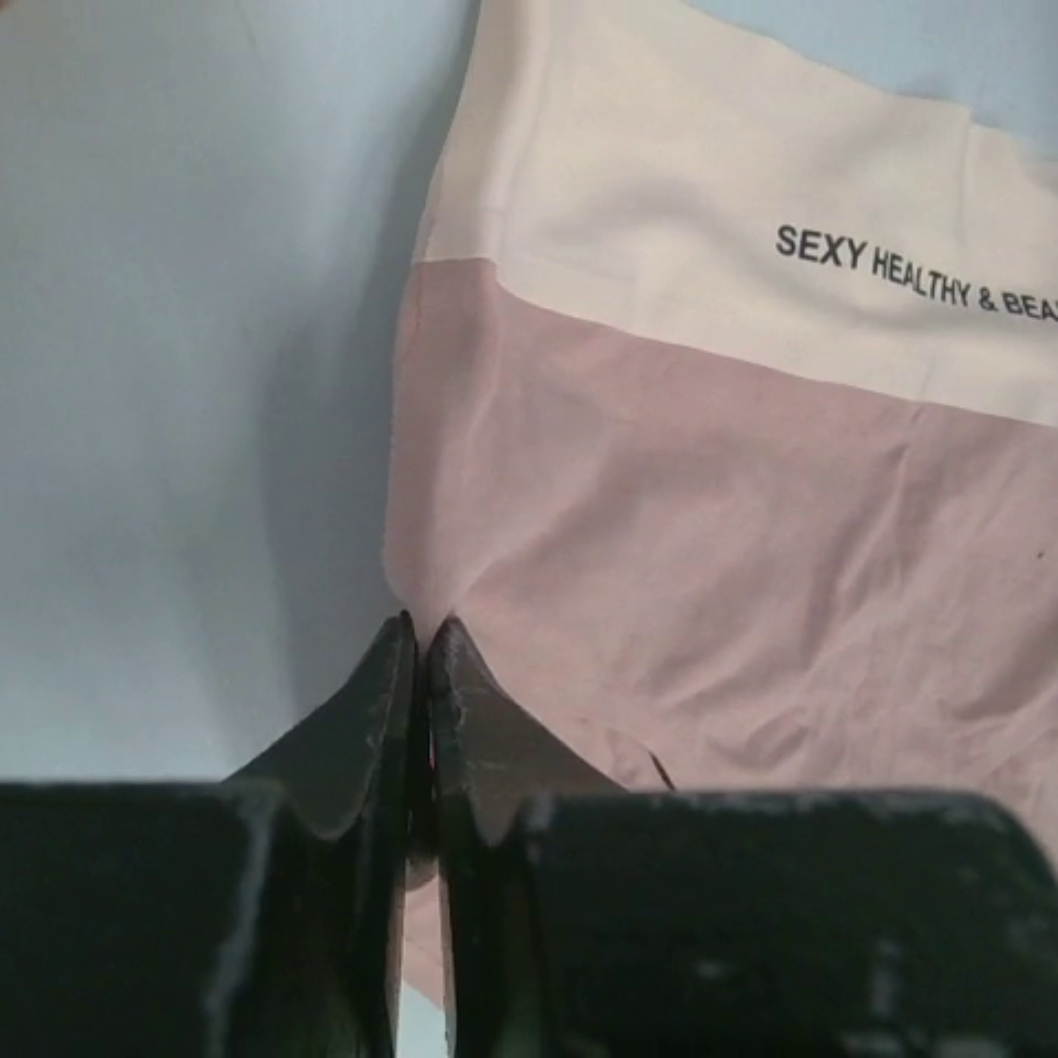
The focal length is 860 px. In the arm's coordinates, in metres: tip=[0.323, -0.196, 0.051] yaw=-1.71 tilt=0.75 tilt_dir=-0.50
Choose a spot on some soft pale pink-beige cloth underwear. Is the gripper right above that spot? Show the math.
Soft pale pink-beige cloth underwear: at (759, 483)
Spot straight below the gripper: (358, 579)
Gap right in the picture ≈ 0.105 m
Gap up in the picture ≈ 0.018 m
Picture right, in the arm's axes = (cos(yaw), sin(yaw)) = (cos(-1.71), sin(-1.71)) = (-0.139, -0.990)
Picture up, in the arm's axes = (-sin(yaw), cos(yaw)) = (0.990, -0.139)
Move = gap right * picture right + gap up * picture up = 0.105 * (-0.139, -0.990) + 0.018 * (0.990, -0.139) = (0.003, -0.106) m
Target = tip + move = (0.323, -0.196) + (0.003, -0.106) = (0.326, -0.302) m
Length of the move = sqrt(0.003^2 + (-0.106)^2) = 0.106 m
Lined up (within 0.02 m)? 0.106 >= 0.02, so no
